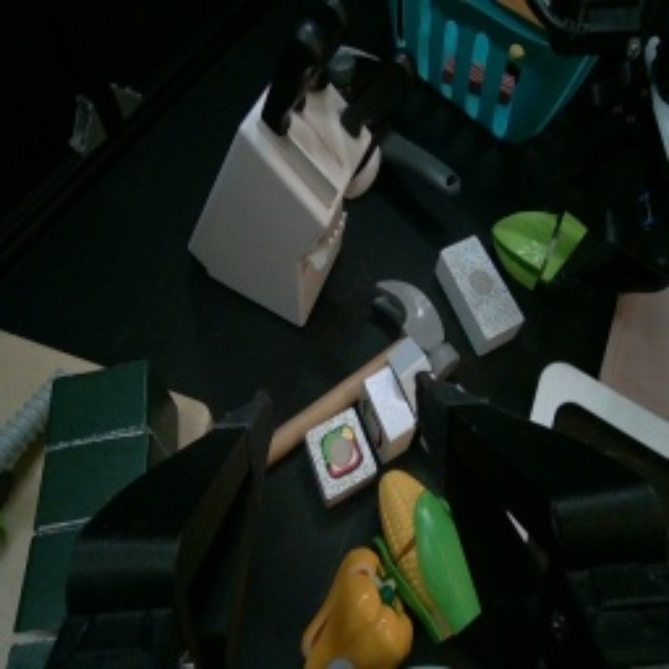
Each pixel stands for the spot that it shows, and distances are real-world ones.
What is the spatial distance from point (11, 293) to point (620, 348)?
19.89 inches

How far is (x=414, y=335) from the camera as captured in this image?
30.1cm

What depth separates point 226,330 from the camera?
33.3 centimetres

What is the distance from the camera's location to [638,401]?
1.009 ft

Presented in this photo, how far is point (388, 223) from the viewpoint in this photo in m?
0.38

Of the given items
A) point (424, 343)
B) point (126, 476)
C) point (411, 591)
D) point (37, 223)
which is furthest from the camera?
point (37, 223)

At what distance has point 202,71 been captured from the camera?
1.485 ft

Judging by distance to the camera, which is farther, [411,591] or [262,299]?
[262,299]

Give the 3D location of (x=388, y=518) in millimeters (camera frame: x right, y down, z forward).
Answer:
(33, 86, 259)

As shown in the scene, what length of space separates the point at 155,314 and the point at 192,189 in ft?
0.35

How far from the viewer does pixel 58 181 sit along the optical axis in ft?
1.23

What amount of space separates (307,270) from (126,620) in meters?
0.23

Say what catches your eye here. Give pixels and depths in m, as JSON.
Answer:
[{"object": "yellow-green toy", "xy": [395, 581], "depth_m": 0.248}, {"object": "white knife block", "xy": [286, 205], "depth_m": 0.256}]

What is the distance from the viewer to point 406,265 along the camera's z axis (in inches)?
14.07

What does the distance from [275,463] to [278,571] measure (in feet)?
0.18

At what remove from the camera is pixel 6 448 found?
171 mm

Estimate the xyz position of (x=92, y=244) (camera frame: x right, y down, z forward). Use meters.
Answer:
(-0.219, -0.063, 0.366)

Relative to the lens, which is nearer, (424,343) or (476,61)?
(424,343)
